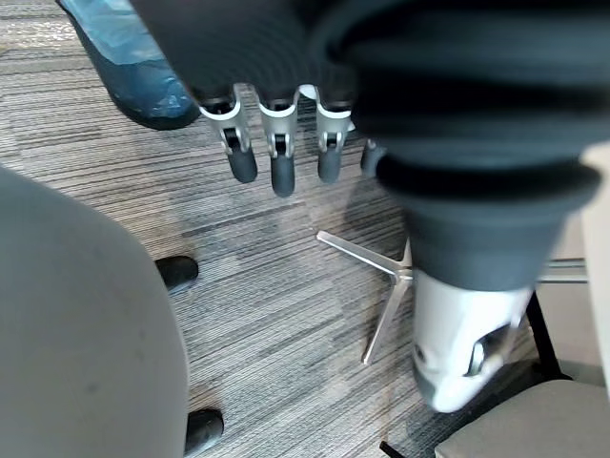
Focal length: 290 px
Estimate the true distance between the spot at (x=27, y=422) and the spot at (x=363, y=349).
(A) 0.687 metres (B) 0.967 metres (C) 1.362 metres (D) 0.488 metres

(A) 0.687 metres

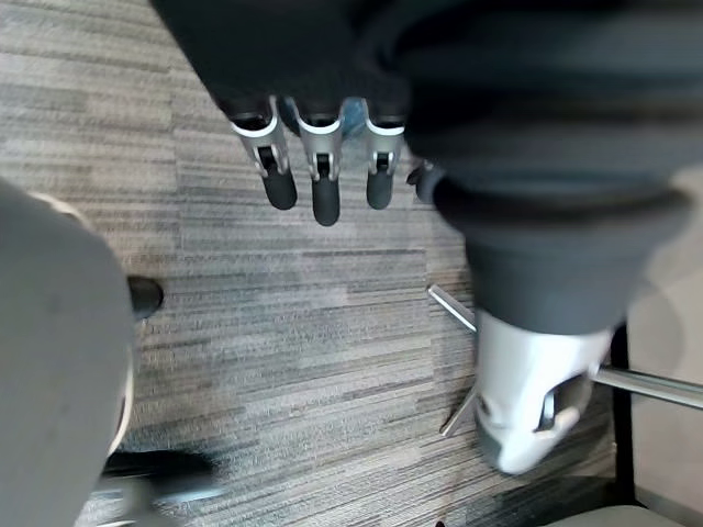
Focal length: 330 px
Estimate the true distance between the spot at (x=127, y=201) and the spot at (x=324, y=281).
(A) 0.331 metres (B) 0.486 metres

(A) 0.331 metres

